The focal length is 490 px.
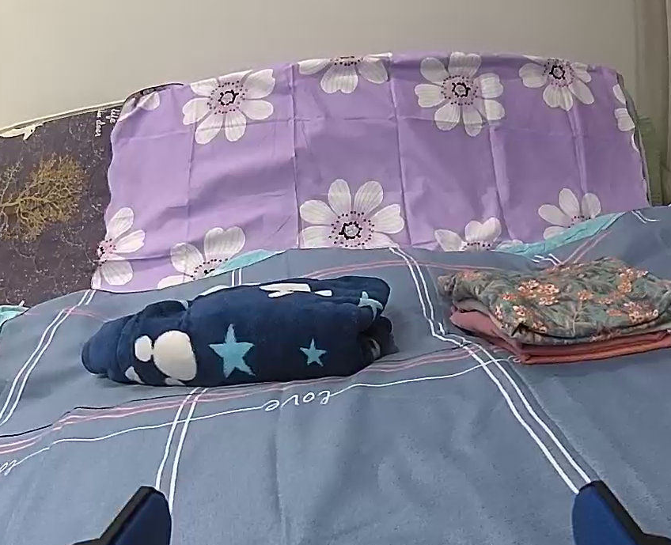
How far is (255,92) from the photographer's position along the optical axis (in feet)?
3.842

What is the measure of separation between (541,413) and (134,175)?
42.06 inches

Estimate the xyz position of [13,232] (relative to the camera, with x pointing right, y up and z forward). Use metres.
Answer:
(-0.833, 0.137, 1.062)

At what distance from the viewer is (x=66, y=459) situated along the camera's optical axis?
0.399 meters

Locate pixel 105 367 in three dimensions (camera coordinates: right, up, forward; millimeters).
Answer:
(-294, -110, 564)

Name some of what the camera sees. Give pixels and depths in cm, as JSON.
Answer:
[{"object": "purple flowered pillow", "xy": [382, 168], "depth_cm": 114.5}]

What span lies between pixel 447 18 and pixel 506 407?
1230 millimetres

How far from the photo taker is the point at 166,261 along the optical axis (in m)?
1.049

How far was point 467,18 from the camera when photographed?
4.130 ft

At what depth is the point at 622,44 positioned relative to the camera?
4.359 ft

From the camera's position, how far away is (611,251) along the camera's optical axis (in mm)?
798

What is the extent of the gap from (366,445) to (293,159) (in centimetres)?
87.7

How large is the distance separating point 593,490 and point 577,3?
5.514 feet

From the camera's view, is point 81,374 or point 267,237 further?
point 267,237

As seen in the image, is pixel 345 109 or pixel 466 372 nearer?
pixel 466 372

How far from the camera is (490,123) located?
1.179 meters

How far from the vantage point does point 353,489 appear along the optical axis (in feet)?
1.061

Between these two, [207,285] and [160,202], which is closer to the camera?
[207,285]
